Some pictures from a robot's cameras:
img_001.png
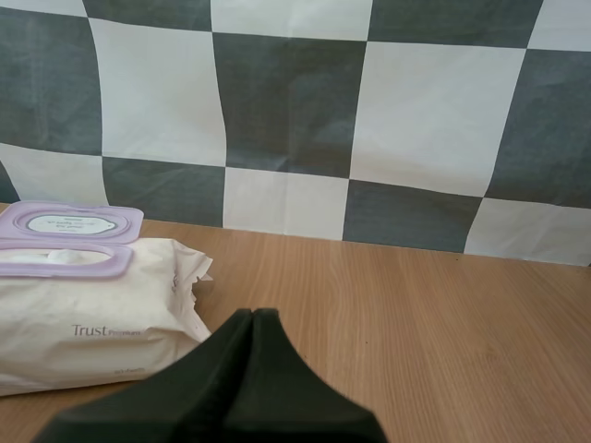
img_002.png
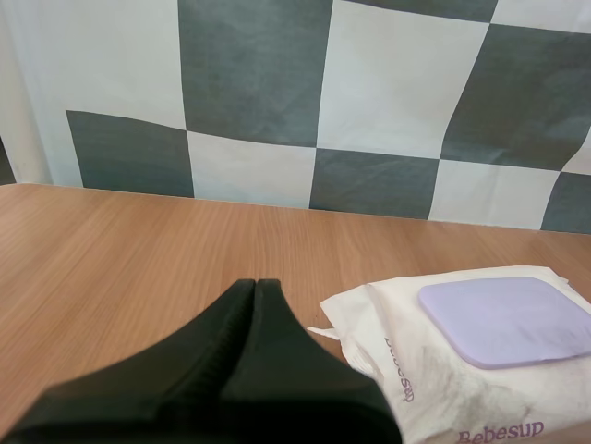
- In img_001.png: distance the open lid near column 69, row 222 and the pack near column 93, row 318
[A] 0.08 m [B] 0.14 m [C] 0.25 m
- B
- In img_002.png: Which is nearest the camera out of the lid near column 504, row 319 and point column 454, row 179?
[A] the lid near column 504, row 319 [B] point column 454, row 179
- A
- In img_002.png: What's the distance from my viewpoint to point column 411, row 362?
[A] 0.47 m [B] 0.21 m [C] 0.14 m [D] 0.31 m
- B
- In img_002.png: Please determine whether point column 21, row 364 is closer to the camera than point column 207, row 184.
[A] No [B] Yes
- B
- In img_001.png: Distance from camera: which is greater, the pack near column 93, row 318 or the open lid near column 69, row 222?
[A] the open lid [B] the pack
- A
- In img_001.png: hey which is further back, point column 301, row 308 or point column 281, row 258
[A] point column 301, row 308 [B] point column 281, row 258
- B
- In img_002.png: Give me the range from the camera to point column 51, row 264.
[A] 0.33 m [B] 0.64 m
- A
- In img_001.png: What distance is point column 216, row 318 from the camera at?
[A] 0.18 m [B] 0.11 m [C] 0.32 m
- C
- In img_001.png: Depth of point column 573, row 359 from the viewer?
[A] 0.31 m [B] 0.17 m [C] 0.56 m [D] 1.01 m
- A
